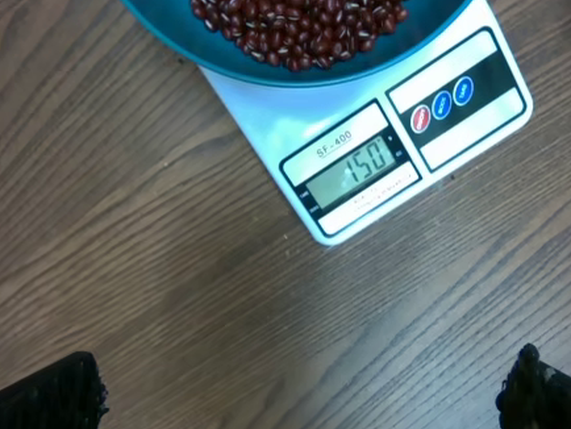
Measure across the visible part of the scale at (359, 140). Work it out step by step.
Actual size: about 15.3 cm
Edges: (263, 161), (494, 15)
Size in the image = sqrt((494 - 263)^2 + (161 - 15)^2) = 273 px
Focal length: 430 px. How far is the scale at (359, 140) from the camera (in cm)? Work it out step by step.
Distance from the camera = focal length * actual size / size in the image = 430 * 15.3 / 273 = 24.1 cm
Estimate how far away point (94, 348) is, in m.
0.289
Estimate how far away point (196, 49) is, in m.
0.176
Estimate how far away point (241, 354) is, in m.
0.291
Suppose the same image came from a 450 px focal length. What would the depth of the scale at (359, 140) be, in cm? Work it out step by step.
Distance from the camera = focal length * actual size / size in the image = 450 * 15.3 / 273 = 25.2 cm
